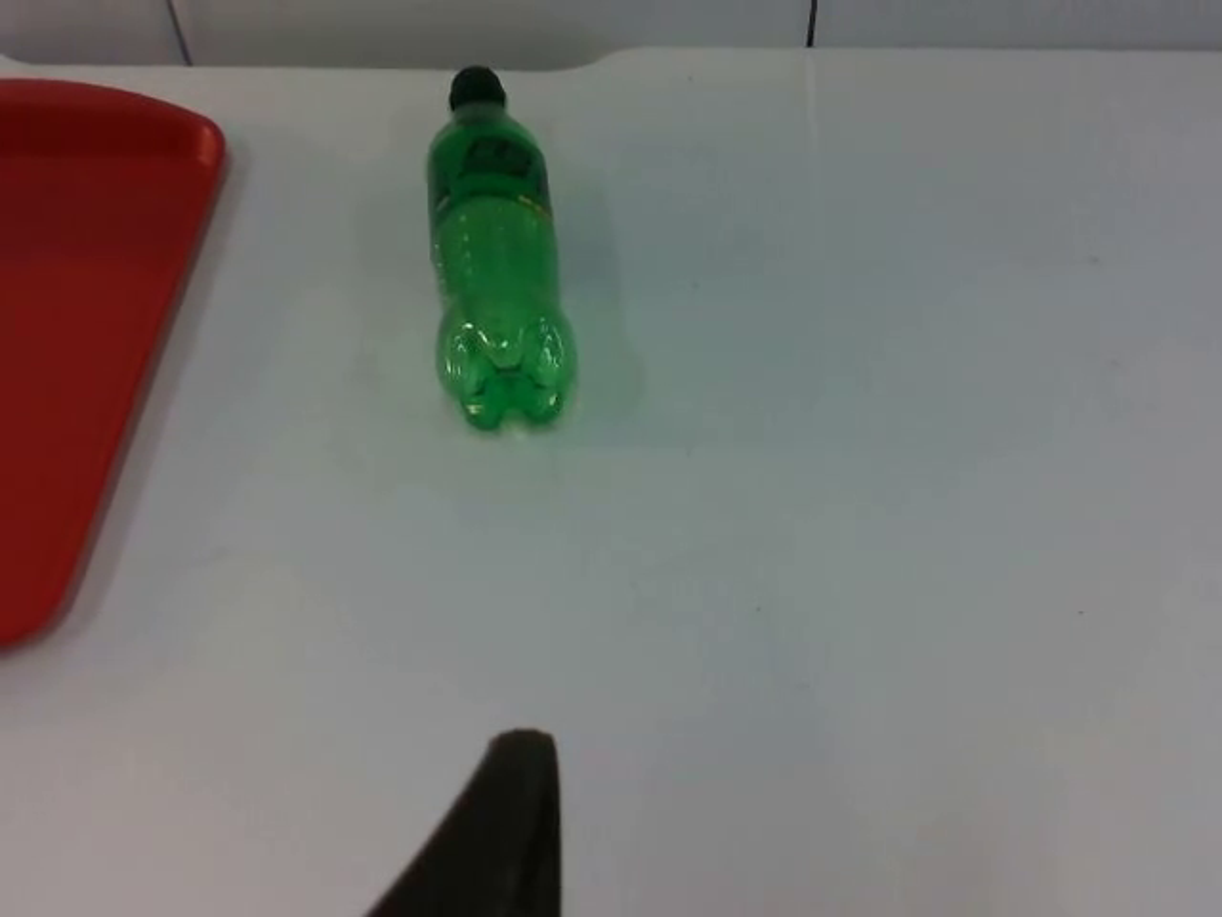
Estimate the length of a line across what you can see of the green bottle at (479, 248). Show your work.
Real size ≈ 5.7 cm
Edges: (431, 251), (553, 244)
Apparent size = √((553 − 431)² + (251 − 244)²) = 122 px
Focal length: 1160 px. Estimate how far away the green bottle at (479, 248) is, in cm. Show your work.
Depth = focal length × real size / apparent size = 1160 × 5.7 / 122 = 54.2 cm
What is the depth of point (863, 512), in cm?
48.8
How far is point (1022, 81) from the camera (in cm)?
69.7
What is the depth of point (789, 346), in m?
0.554
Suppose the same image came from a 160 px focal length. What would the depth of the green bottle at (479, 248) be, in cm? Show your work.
Depth = focal length × real size / apparent size = 160 × 5.7 / 122 = 7.5 cm
